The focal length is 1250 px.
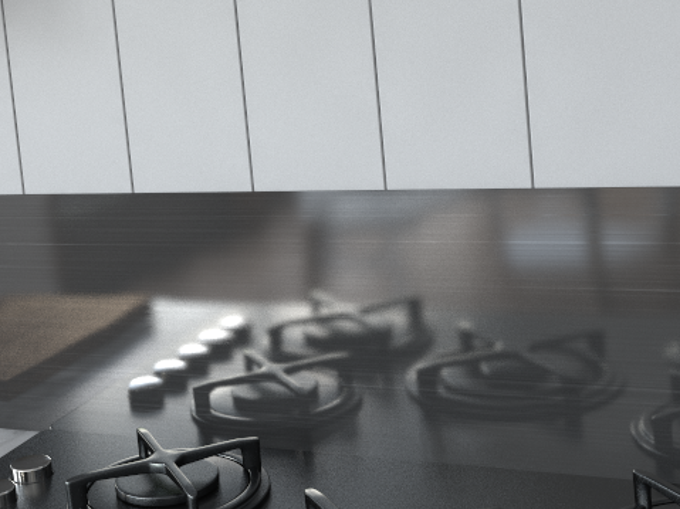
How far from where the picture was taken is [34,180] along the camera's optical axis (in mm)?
1475

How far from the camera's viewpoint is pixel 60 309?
1.50 meters

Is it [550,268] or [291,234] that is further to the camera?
[291,234]

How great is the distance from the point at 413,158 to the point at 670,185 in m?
0.25

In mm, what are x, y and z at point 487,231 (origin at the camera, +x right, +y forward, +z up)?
(148, 1289, 24)

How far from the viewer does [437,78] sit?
1.27m

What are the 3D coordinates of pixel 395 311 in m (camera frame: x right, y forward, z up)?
(0.06, 1.35, -0.06)

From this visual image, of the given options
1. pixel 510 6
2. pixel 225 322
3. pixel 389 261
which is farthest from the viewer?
pixel 225 322

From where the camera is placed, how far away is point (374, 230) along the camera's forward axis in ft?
4.37

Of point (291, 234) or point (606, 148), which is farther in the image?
point (291, 234)

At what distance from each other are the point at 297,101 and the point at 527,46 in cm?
25

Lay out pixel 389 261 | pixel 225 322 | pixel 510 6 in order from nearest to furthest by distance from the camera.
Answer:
1. pixel 510 6
2. pixel 389 261
3. pixel 225 322

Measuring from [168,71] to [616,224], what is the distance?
505 mm

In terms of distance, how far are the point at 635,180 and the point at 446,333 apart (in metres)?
0.25

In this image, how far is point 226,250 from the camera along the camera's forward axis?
4.60ft

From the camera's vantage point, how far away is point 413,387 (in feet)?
4.47

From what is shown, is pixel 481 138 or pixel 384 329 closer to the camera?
pixel 481 138

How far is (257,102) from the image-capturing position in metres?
1.35

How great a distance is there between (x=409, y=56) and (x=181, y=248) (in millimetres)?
352

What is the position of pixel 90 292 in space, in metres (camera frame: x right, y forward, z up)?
(-0.30, 1.48, -0.05)

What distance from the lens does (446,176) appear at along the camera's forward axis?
1.29 m

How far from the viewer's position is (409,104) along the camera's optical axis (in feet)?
4.22

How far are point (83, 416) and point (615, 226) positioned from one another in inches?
26.7
